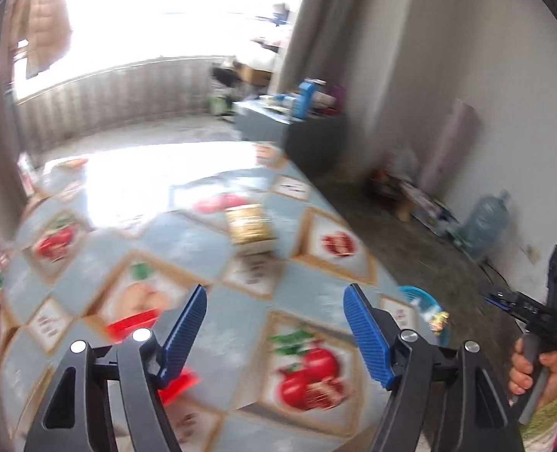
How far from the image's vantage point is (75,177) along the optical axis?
1.215 ft

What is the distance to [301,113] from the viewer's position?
0.975 meters

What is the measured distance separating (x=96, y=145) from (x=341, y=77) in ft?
6.134

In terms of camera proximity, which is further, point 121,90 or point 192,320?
point 121,90

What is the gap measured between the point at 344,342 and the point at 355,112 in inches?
54.53

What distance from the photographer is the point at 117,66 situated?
4.231 ft

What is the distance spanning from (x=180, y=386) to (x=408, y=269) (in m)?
1.082

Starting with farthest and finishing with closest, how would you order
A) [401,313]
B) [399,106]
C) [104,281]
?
1. [399,106]
2. [401,313]
3. [104,281]

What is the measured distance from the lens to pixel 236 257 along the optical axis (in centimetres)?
30.9

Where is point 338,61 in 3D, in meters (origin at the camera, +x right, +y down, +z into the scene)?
(0.381, -1.034, 1.193)

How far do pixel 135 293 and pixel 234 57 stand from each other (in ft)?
5.488

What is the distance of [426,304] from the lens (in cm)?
62.7

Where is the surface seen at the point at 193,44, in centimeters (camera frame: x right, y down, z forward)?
(-71.9, -158.9, 151.0)

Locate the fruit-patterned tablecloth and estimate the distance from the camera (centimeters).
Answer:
(202,240), 32.0 centimeters

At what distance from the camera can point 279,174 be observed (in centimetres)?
47.2

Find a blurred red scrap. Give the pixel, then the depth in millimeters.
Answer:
[133,323], 199 millimeters

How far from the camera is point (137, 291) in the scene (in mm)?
243

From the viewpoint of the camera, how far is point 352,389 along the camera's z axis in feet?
0.665

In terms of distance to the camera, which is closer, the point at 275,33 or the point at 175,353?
the point at 175,353
